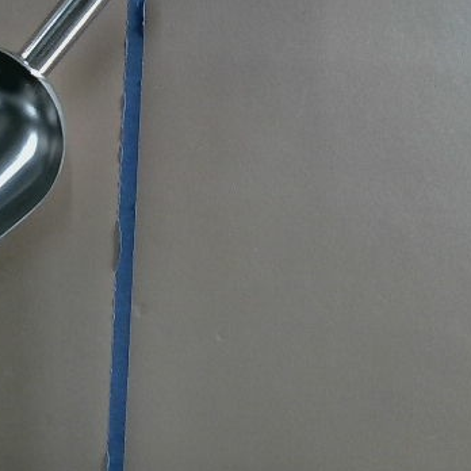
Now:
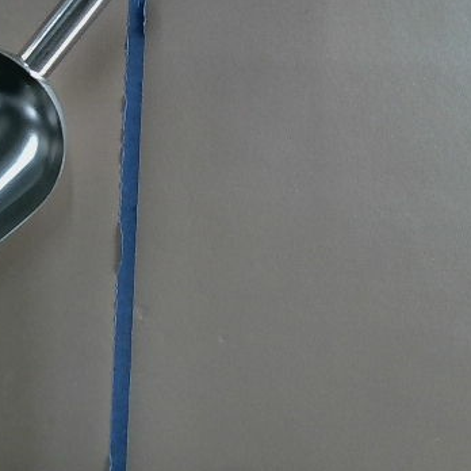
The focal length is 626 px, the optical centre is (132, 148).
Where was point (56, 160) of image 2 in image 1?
[55, 158]
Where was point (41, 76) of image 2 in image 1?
[41, 74]
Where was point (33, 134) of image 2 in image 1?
[32, 132]
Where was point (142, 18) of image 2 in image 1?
[141, 17]
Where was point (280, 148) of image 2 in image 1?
[278, 147]
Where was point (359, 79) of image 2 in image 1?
[356, 79]
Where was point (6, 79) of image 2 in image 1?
[6, 77]
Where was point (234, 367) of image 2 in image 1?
[232, 365]
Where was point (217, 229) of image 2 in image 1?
[215, 227]
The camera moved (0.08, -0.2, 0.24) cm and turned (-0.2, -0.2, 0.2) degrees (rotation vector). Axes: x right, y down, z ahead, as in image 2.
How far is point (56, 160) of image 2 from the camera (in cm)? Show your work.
In image 1: (55, 158)
Lens distortion: small
With the camera's turn undone = (55, 158) rotated by (0.2, 0.2, -0.2) degrees = (57, 156)
Parallax in y = 156 - 160 = -4 px, too small to triangulate
Estimated depth: about 32.3 cm
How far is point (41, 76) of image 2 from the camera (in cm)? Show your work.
In image 1: (41, 74)
Lens distortion: small
With the camera's turn undone = (41, 74) rotated by (0.2, 0.2, -0.2) degrees = (43, 72)
Parallax in y = 72 - 76 = -4 px, too small to triangulate
Estimated depth: about 31.2 cm
